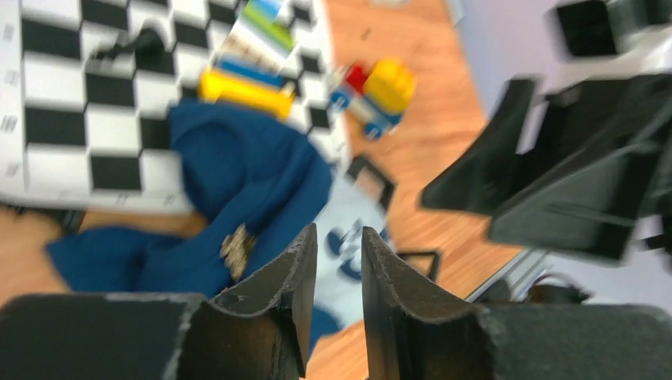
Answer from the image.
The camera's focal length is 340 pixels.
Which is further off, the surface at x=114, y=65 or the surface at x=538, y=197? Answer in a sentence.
As for the surface at x=114, y=65 and the surface at x=538, y=197, the farther away is the surface at x=114, y=65.

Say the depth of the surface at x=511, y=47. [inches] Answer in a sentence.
The range from the camera to the surface at x=511, y=47 is 28.0 inches.

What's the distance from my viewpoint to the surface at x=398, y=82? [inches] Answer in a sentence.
The image puts the surface at x=398, y=82 at a depth of 16.2 inches.

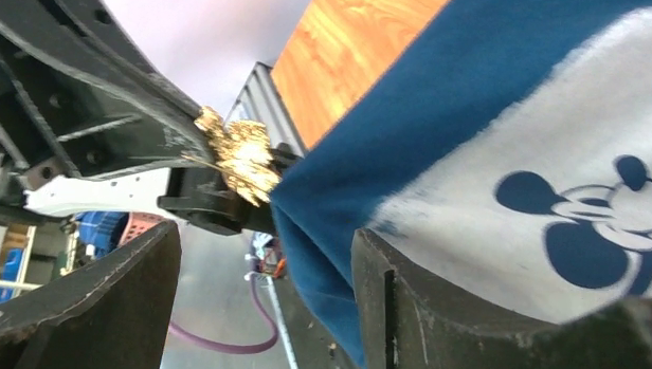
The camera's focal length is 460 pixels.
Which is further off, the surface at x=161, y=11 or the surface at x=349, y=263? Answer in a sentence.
As for the surface at x=161, y=11 and the surface at x=349, y=263, the farther away is the surface at x=161, y=11.

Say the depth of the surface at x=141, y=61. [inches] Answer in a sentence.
The range from the camera to the surface at x=141, y=61 is 7.1 inches.

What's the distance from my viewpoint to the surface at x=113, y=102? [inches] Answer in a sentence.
The image puts the surface at x=113, y=102 at a depth of 7.1 inches.

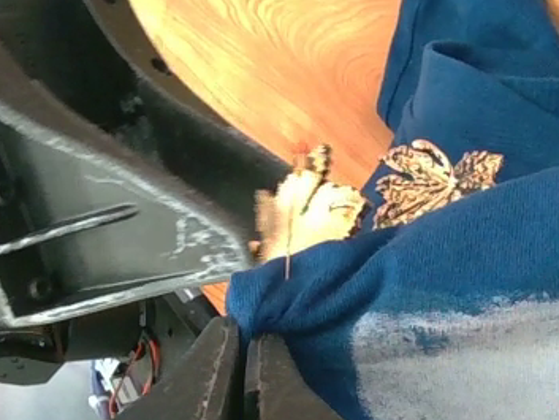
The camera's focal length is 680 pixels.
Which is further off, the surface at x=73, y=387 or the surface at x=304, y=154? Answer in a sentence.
As for the surface at x=73, y=387 and the surface at x=304, y=154, the farther away is the surface at x=73, y=387.

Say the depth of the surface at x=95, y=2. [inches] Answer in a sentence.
The range from the camera to the surface at x=95, y=2 is 9.0 inches.

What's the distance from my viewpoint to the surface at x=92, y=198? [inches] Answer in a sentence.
The image puts the surface at x=92, y=198 at a depth of 7.4 inches.

